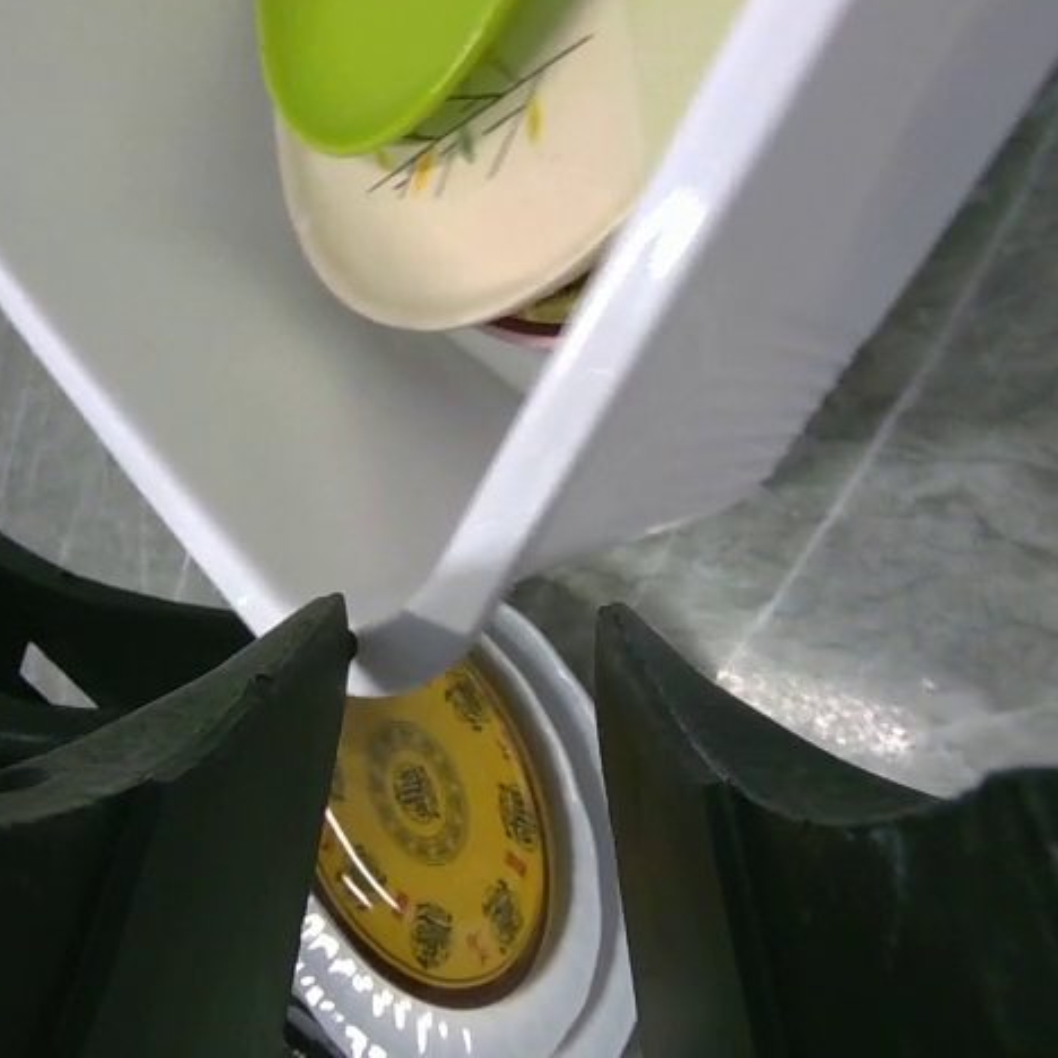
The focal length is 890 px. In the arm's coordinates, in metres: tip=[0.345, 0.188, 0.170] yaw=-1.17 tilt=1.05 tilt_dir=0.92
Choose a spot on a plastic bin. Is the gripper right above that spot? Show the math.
Plastic bin: at (317, 448)
Where the gripper would land: (467, 621)
Error right in the picture: about -0.084 m
Error up in the picture: about 0.033 m
Picture right, in the arm's axes = (cos(yaw), sin(yaw)) = (cos(-1.17), sin(-1.17)) = (0.390, -0.921)
Picture up, in the arm's axes = (-sin(yaw), cos(yaw)) = (0.921, 0.390)
Move = error right * picture right + error up * picture up = -0.084 * (0.390, -0.921) + 0.033 * (0.921, 0.390) = (-0.002, 0.090) m
Goal = tip + move = (0.345, 0.188) + (-0.002, 0.090) = (0.343, 0.278) m
Length of the move = sqrt((-0.002)^2 + 0.090^2) = 0.090 m
Lined up (within 0.02 m)? 0.090 >= 0.02, so no
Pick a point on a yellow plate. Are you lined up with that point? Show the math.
Yellow plate: at (432, 866)
Where the gripper would land: (467, 621)
Error right in the picture: about -0.133 m
Error up in the picture: about -0.119 m
Picture right, in the arm's axes = (cos(yaw), sin(yaw)) = (cos(-1.17), sin(-1.17)) = (0.390, -0.921)
Picture up, in the arm's axes = (-sin(yaw), cos(yaw)) = (0.921, 0.390)
Move = error right * picture right + error up * picture up = -0.133 * (0.390, -0.921) + (-0.119) * (0.921, 0.390) = (-0.161, 0.076) m
Goal = tip + move = (0.345, 0.188) + (-0.161, 0.076) = (0.184, 0.264) m
Length of the move = sqrt((-0.161)^2 + 0.076^2) = 0.178 m
Lined up (within 0.02 m)? 0.178 >= 0.02, so no
